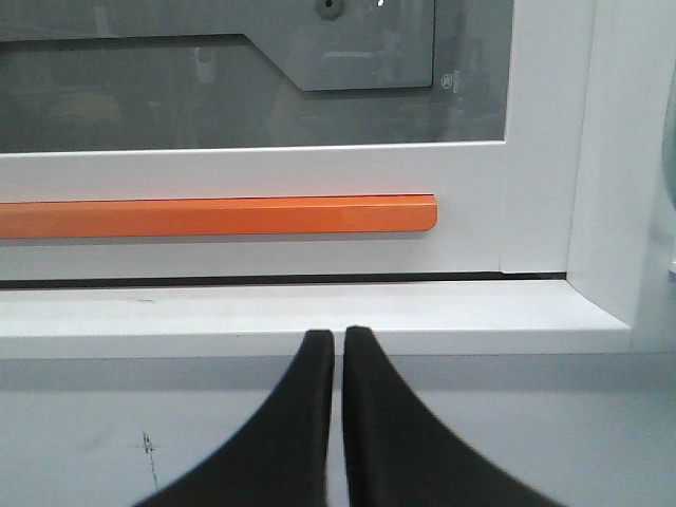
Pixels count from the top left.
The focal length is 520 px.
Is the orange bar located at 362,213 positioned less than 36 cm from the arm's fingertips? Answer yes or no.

Yes

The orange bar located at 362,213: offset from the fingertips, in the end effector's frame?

Right: 1.8 cm; down: 5.2 cm; forward: 26.8 cm

